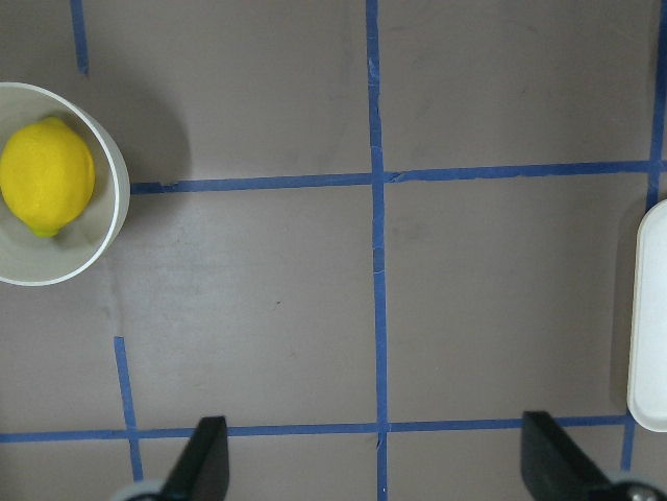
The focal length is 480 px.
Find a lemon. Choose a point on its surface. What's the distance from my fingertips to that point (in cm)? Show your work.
Where the fingertips would meet: pixel (371, 425), depth: about 16.0 cm
Lemon: pixel (47, 175), depth: about 36.3 cm
Ahead = object depth - fingertip depth = 36.3 - 16.0 = 20.3 cm
Right of the fingertips: about -22.8 cm
Down from the fingertips: about -11.4 cm
Distance = sqrt(ahead^2 + right^2 + down^2) = sqrt(20.3^2 + (-22.8)^2 + (-11.4)^2) = 32.6 cm
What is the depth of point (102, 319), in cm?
45.1
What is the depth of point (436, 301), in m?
0.441
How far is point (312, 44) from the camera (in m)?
0.397
